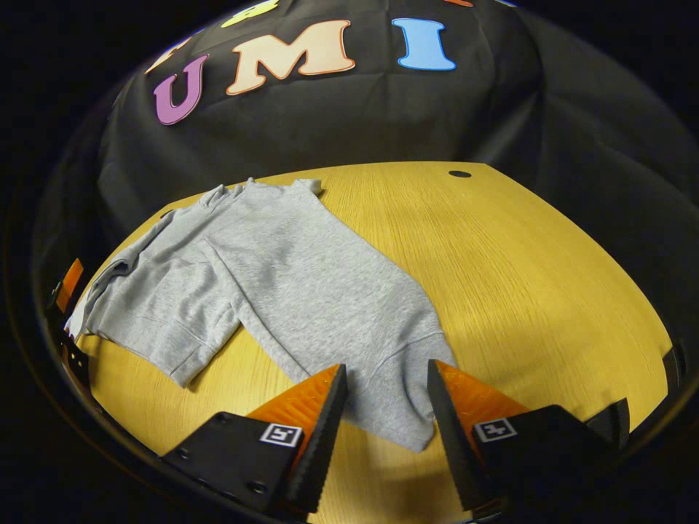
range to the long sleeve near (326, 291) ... 8.5 inches.
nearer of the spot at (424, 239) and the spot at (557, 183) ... The spot at (424, 239).
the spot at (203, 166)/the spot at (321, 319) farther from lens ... The spot at (203, 166).
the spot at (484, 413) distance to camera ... 2.6 inches.
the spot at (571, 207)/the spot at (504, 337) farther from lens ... The spot at (571, 207).
